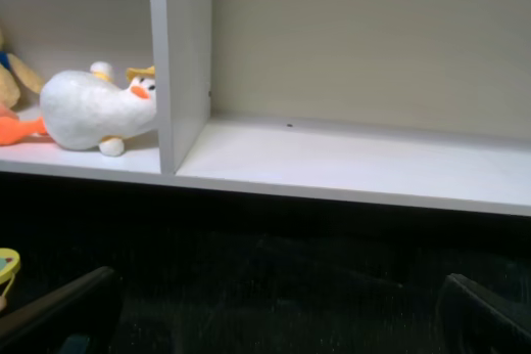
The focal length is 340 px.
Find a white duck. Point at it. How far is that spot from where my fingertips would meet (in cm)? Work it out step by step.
Where the fingertips would meet: at (281, 276), depth ≈ 9.9 cm
White duck: at (96, 115), depth ≈ 30.2 cm
Ahead = object depth − fingertip depth = 30.2 − 9.9 = 20.3 cm
Right of the fingertips ≈ -16.7 cm
Down from the fingertips ≈ -8.3 cm
Total distance = √(ahead² + right² + down²) = √(20.3² + (-16.7)² + (-8.3)²) = 27.6 cm
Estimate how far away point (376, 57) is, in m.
0.45
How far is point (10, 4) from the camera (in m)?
0.39
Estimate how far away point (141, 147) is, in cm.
34.7
